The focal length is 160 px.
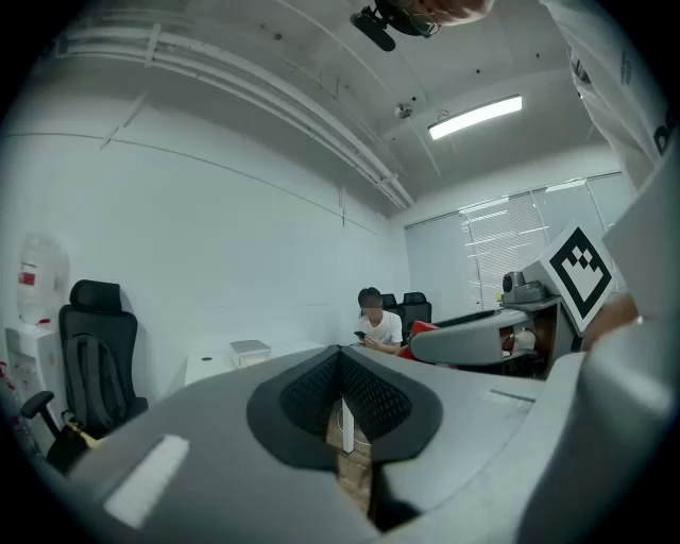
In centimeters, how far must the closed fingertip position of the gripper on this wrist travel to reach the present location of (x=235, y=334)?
115.5

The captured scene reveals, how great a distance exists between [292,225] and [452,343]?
1485 millimetres

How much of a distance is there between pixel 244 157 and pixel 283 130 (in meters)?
0.749

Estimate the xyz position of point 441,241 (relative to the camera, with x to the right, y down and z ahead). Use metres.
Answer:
(1.616, -0.436, 2.307)

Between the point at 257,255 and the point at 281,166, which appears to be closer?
the point at 257,255

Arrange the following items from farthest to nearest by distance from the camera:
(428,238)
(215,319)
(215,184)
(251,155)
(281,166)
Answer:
(428,238), (281,166), (251,155), (215,184), (215,319)

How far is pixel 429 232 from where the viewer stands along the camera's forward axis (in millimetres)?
2448

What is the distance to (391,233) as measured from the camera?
291.0 cm

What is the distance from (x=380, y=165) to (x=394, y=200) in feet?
2.831

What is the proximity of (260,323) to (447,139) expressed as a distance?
3.742 m

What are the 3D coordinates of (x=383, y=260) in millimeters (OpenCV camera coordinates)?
(693, -132, 2565)

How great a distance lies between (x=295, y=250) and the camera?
4.596 feet

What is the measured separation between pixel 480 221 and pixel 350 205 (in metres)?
1.990

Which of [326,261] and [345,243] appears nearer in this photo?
[326,261]

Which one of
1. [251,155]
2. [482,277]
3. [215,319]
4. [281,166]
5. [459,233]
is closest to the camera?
[215,319]

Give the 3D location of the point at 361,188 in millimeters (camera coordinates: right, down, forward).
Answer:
(356, -1349, 2512)

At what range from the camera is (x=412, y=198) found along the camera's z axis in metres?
2.701

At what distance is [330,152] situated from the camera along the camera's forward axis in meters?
2.061

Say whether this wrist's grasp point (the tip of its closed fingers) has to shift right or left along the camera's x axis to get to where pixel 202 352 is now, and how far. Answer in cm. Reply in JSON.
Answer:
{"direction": "left", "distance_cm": 86.4}

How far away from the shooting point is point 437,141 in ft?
6.971

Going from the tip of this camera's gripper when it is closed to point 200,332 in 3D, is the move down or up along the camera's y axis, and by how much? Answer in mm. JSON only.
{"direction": "down", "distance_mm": 338}

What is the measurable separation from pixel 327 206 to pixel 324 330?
4.483ft

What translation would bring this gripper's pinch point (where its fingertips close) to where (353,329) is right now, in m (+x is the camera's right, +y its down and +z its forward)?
(0.140, 0.656, 1.677)

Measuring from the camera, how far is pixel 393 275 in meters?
2.743

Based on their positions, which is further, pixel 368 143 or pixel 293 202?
pixel 368 143

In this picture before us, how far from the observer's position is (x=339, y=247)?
1840 millimetres

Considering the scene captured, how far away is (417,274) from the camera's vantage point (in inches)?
99.11
